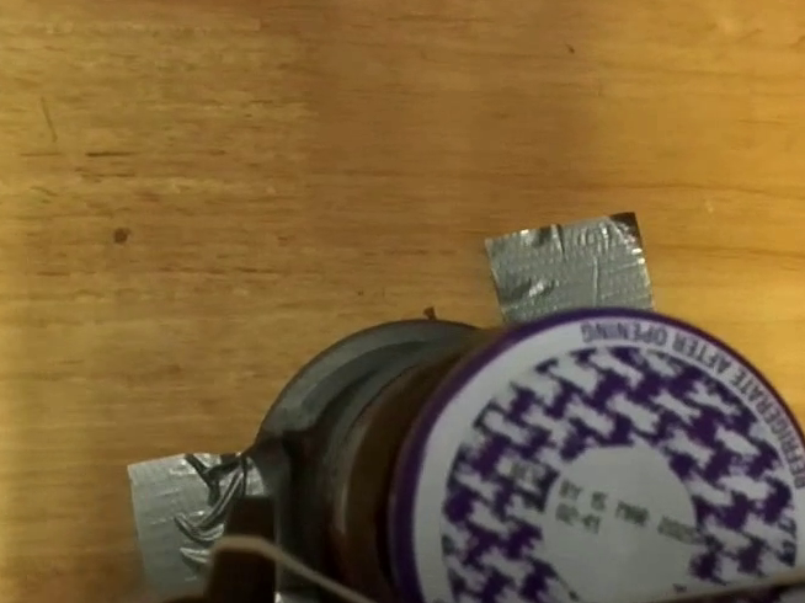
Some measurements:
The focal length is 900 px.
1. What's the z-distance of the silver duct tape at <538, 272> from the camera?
27.6 cm
